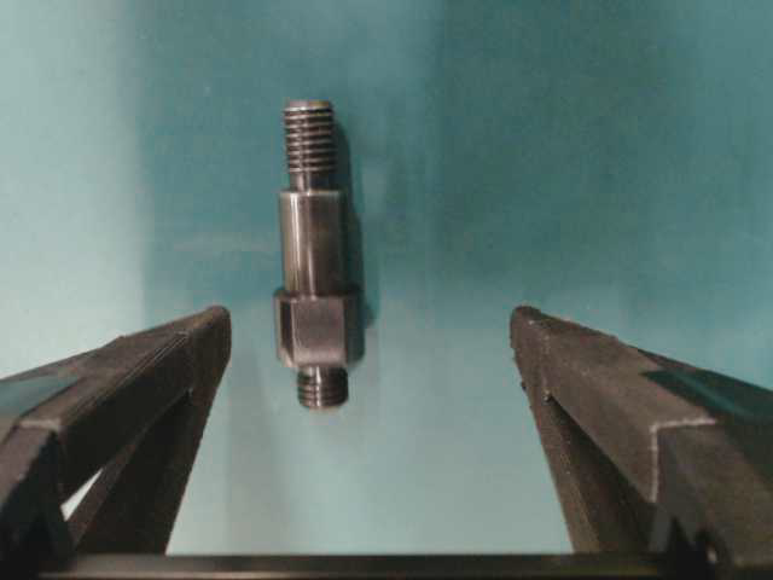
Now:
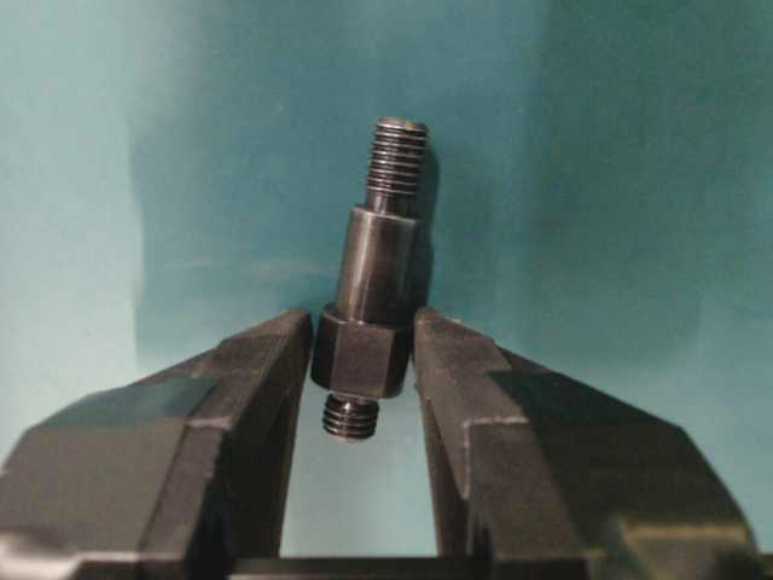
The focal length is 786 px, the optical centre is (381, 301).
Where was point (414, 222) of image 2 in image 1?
[339, 194]
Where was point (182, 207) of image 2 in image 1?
[123, 188]
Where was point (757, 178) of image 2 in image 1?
[665, 157]
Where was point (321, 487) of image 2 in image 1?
[263, 455]
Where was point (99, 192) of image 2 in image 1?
[44, 174]
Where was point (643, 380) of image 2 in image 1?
hidden
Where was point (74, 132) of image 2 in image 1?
[18, 117]
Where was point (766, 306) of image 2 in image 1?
[679, 278]
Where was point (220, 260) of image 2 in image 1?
[160, 238]
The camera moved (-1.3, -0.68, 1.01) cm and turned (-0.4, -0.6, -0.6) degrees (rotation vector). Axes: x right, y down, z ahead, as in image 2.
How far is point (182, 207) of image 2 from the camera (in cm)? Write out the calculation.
Match in image 1: (123, 188)
Lens distortion: small
Without the rotation = (123, 188) rotated by (0.4, 0.6, 0.6) degrees = (133, 180)
Parallax in x = 133 - 182 = -49 px
Pixels from centre = 133 - 381 = -248 px
Depth = (focal length * move right - pixels from centre * move ahead) / parallax = (786 * (-1.3) - (-248) * 1.01) / (-49) = (-1021.8 - (-250.48)) / (-49) = -771.32 / (-49) = 15.7 cm
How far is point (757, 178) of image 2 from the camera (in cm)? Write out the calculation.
Match in image 1: (665, 157)
Lens distortion: small
Without the rotation = (665, 157) rotated by (0.4, 0.6, 0.6) degrees = (676, 154)
Parallax in x = 676 - 757 = -81 px
Pixels from centre = 676 - 381 = 295 px
Depth = (focal length * move right - pixels from centre * move ahead) / parallax = (786 * (-1.3) - 295 * 1.01) / (-81) = (-1021.8 - 297.95) / (-81) = -1319.75 / (-81) = 16.3 cm
